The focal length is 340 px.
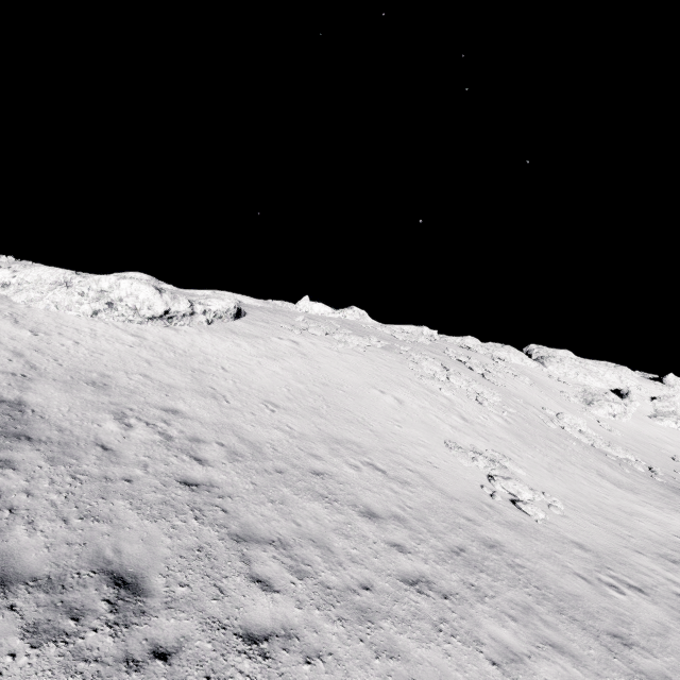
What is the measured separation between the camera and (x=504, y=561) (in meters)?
10.2

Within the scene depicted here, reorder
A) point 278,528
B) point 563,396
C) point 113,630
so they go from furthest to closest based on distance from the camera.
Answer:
point 563,396 → point 278,528 → point 113,630

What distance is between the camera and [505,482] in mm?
15008

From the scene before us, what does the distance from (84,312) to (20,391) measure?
34.9 feet

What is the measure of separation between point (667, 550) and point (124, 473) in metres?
21.5

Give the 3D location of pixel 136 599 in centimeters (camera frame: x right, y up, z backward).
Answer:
(-314, -401, -525)

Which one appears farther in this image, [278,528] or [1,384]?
[1,384]

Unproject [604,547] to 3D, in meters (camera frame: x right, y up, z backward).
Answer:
(10.27, -8.08, -13.22)

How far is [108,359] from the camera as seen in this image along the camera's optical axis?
14.5 m

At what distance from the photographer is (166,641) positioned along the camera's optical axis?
4.84m

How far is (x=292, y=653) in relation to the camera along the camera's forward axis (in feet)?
17.5

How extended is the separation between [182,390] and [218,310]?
11.7 metres

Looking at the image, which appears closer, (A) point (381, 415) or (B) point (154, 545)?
(B) point (154, 545)

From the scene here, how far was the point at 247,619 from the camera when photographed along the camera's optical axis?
18.4ft

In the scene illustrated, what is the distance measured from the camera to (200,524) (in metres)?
7.32

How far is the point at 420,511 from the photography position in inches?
442

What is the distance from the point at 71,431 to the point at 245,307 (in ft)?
76.8

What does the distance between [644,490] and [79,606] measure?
3005cm

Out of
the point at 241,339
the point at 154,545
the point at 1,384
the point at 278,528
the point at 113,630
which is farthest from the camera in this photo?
the point at 241,339

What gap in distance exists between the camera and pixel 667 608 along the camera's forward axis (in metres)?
10.6

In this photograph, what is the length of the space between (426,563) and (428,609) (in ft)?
4.99

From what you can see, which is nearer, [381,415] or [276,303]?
[381,415]

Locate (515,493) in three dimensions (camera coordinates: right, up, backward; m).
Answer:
(7.58, -6.61, -14.65)
